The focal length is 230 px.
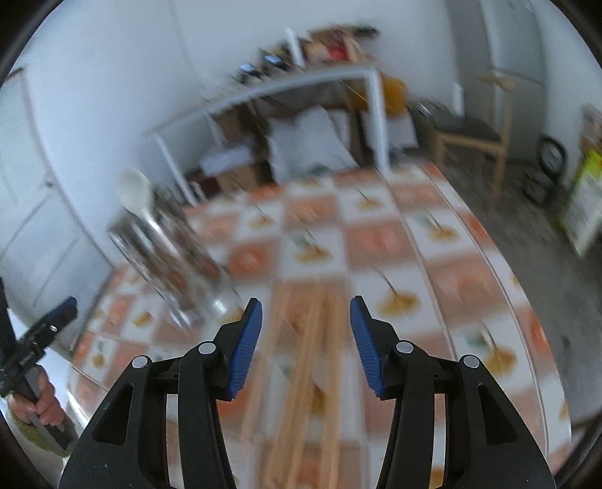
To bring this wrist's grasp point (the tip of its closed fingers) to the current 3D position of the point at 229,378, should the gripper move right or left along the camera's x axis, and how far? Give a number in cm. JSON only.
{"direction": "left", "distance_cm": 2.8}

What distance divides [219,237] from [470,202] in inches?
48.71

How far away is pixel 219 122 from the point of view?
1.492 m

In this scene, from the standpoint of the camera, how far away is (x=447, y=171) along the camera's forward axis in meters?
1.276

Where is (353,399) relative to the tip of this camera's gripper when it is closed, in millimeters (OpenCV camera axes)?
(42, 107, 52)

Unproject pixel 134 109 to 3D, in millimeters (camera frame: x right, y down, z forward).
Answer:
(-1363, -1082, 1179)

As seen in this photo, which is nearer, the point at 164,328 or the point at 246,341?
the point at 246,341

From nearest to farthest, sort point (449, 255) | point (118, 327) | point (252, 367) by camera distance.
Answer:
point (252, 367), point (449, 255), point (118, 327)

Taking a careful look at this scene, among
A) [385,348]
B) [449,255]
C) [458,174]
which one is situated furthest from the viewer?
[458,174]

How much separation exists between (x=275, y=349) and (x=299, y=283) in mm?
94

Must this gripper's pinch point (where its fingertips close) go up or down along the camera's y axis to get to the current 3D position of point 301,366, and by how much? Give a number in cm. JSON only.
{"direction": "down", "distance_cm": 8.5}

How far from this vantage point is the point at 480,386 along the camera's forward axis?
0.050 metres

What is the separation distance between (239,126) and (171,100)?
834 mm

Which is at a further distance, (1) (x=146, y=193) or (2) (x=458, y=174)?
(2) (x=458, y=174)

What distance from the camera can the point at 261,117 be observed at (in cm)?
187.7

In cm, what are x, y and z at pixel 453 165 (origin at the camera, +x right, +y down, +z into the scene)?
(102.0, -57.8, 132.0)

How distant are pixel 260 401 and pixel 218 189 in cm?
179.3

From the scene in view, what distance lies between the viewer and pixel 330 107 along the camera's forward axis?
1383 millimetres

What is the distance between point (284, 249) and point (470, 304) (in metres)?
0.273

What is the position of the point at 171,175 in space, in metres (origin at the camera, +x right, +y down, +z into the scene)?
(-1.175, -0.621, 1.674)

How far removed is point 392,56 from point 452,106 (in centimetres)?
68.6

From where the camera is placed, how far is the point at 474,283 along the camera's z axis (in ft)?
0.765

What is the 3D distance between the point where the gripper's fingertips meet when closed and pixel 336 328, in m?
0.129

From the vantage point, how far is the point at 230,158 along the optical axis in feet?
3.789

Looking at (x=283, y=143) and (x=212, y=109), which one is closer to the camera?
(x=212, y=109)

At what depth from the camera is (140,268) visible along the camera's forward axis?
21.6cm

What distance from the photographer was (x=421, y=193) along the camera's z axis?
0.382 m
